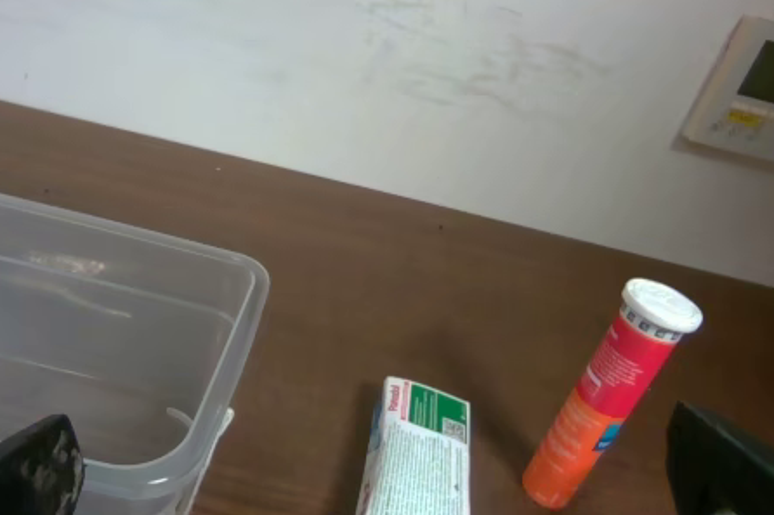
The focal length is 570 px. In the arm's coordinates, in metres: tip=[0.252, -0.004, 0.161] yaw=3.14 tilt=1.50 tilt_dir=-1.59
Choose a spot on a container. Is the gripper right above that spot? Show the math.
Container: pixel (658, 318)
Where the gripper would land: below the image
Error right in the image ≈ 0.145 m
Error up in the image ≈ 0.131 m
Image right, in the arm's axes = (cos(yaw), sin(yaw)) = (cos(3.14), sin(3.14)) = (-1.000, 0.002)
Image up, in the arm's axes = (-sin(yaw), cos(yaw)) = (-0.002, -1.000)
Move = error right × image right + error up × image up = 0.145 × (-1.000, 0.002) + 0.131 × (-0.002, -1.000) = (-0.145, -0.131) m
Target = tip + move = (0.252, -0.004) + (-0.145, -0.131) = (0.107, -0.135) m
Length of the move = √((-0.145)² + (-0.131)²) = 0.195 m
Lined up (within 0.02 m)? 0.195 ≥ 0.02, so no
